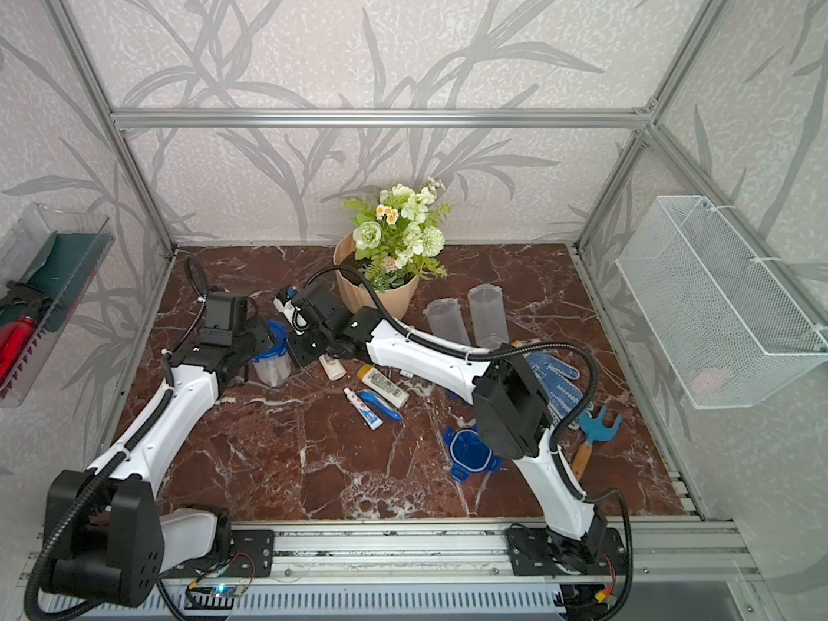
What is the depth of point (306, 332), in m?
0.79
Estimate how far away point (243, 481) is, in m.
0.83
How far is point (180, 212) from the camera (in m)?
1.19
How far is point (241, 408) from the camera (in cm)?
92.7
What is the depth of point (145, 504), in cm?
41.5
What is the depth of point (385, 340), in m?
0.63
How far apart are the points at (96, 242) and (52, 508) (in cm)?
46.1
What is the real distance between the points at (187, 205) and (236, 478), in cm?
70.6
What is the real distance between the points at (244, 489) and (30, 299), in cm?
49.2
